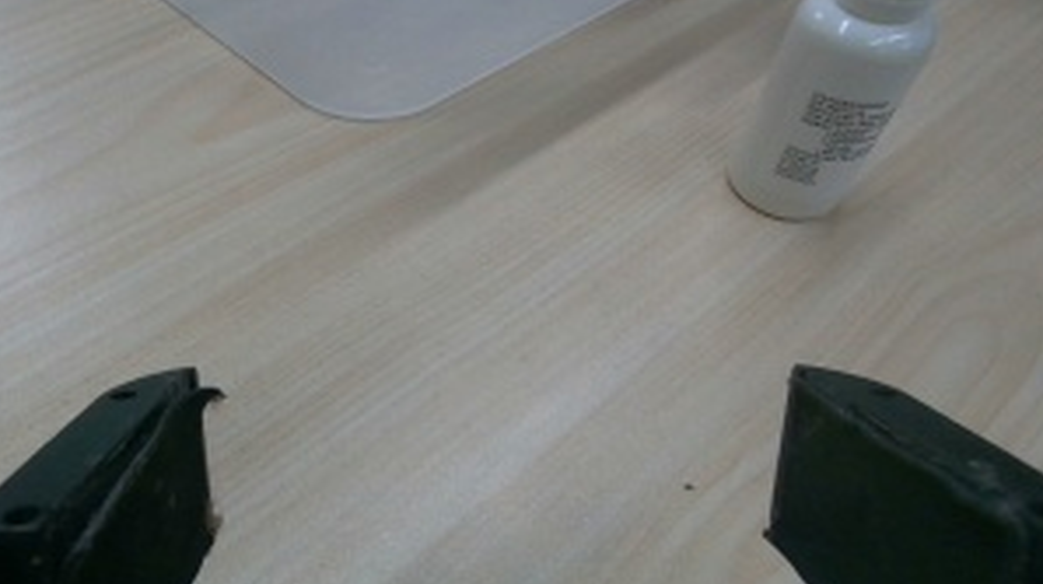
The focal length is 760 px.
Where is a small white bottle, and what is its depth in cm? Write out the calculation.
Position in the image: (859, 40)
Edge pixels: (787, 41), (905, 94)
Apparent span = sqrt((905 - 787)^2 + (94 - 41)^2) = 129 px
Real span: about 2.9 cm
Depth = focal length * real span / apparent span = 760 * 2.9 / 129 = 17.1 cm
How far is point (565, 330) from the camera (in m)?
0.180
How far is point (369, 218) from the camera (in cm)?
19.9
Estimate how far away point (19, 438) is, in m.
0.157
